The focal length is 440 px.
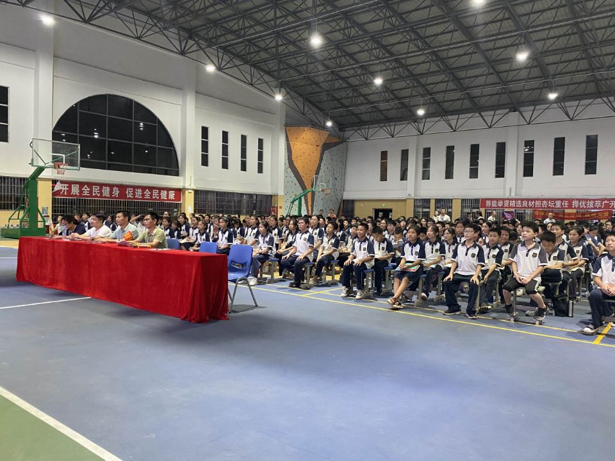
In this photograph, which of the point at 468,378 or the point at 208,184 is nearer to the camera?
the point at 468,378

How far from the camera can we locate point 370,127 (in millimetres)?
26906

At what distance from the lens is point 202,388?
340cm

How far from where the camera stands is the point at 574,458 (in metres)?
2.50

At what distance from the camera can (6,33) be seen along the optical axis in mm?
14836

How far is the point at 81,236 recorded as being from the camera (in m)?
7.71

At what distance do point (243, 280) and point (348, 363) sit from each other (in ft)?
8.19

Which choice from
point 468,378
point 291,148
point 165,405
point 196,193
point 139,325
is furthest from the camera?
point 291,148

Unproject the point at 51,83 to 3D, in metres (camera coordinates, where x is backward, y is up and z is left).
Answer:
(-15.73, 5.21, 9.08)

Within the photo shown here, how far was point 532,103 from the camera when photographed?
2127 centimetres

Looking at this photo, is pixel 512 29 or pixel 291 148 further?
pixel 291 148

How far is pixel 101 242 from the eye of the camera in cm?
687

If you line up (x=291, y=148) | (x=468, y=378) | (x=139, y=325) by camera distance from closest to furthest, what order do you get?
(x=468, y=378)
(x=139, y=325)
(x=291, y=148)

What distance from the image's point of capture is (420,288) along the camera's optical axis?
23.1ft

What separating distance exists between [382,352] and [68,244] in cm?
539

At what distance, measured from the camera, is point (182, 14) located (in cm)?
1608

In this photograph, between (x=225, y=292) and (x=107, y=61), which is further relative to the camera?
(x=107, y=61)

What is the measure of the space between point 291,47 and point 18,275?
15.3 meters

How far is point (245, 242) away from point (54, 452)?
7.16 m

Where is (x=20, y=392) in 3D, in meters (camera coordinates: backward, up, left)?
(-3.23, -1.18, 2.09)

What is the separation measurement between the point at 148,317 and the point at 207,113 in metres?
16.7

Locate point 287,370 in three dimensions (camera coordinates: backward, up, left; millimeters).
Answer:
(-3857, -1217, 170)

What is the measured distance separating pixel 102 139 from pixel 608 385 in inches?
718
